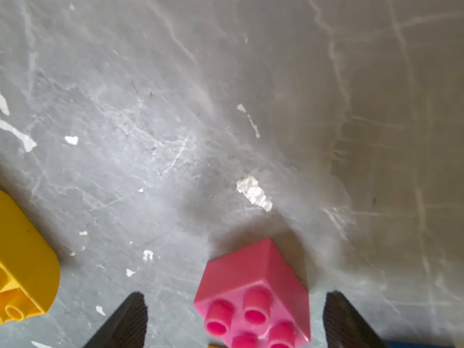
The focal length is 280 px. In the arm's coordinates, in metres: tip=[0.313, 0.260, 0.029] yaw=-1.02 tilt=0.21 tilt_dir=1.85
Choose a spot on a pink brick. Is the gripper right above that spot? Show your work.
Pink brick: pixel (252, 296)
Spot straight below the gripper: (230, 307)
Gap right in the image ≈ 0.008 m
Gap up in the image ≈ 0.007 m
Image right, in the arm's axes = (cos(yaw), sin(yaw)) = (cos(-1.02), sin(-1.02)) = (0.523, -0.852)
Image up, in the arm's axes = (-sin(yaw), cos(yaw)) = (0.852, 0.523)
Move = gap right · image right + gap up · image up = 0.008 · (0.523, -0.852) + 0.007 · (0.852, 0.523) = (0.010, -0.003) m
New position = tip + move = (0.313, 0.260) + (0.010, -0.003) = (0.323, 0.257) m
Length of the move = √(0.010² + (-0.003)²) = 0.010 m
Lined up (within 0.02 m)? 0.010 < 0.02, so yes
